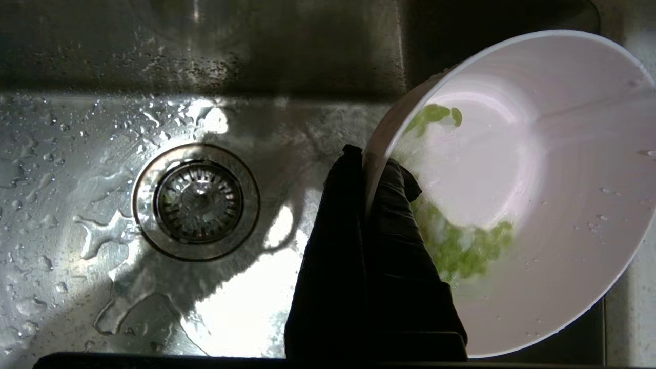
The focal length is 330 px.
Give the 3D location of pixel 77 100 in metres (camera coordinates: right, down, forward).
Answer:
(-0.217, -0.077, 0.289)

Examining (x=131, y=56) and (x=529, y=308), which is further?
(x=131, y=56)

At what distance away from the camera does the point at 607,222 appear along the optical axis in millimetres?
167

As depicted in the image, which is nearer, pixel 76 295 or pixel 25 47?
pixel 25 47

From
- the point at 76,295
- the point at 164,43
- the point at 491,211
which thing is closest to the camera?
the point at 491,211

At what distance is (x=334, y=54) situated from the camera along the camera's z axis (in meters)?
0.258

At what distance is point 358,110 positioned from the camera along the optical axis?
0.358 meters

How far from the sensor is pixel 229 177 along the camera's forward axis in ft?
1.089

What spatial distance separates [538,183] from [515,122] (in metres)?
0.037

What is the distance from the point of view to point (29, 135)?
28.2 centimetres

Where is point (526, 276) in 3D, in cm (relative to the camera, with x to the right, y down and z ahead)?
(10.6, 4.7, 17.7)

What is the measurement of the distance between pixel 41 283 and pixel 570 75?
0.407 m

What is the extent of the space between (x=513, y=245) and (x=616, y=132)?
0.073 m

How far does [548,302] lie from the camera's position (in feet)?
0.547

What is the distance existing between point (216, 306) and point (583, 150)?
0.326 m

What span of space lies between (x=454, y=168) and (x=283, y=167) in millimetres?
200

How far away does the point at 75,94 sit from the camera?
28.6cm

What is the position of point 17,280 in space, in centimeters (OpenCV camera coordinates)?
(-26.5, 7.8, 28.6)

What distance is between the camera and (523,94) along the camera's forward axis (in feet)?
0.540

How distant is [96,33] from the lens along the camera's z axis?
0.215 m

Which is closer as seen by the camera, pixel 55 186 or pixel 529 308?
pixel 529 308

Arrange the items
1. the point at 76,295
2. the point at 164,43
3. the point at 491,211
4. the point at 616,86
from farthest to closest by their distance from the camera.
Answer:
the point at 76,295 → the point at 164,43 → the point at 491,211 → the point at 616,86

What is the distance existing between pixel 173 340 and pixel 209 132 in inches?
8.15
